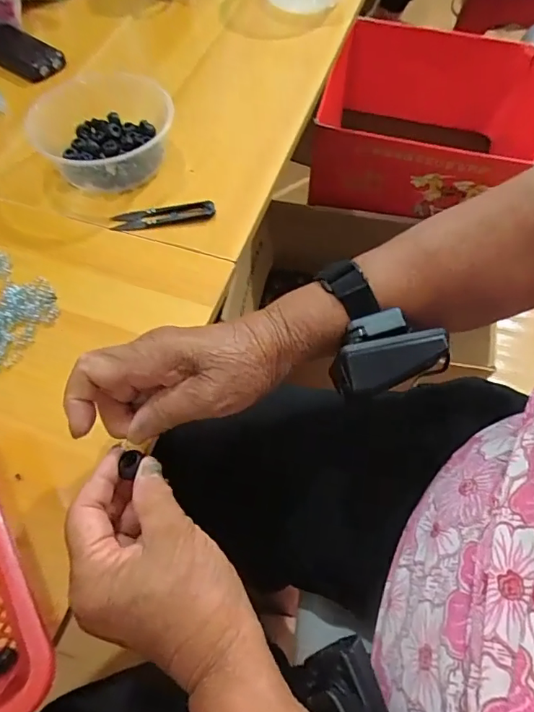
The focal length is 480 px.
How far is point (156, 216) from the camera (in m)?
0.473
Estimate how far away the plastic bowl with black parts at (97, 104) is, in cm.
52.2
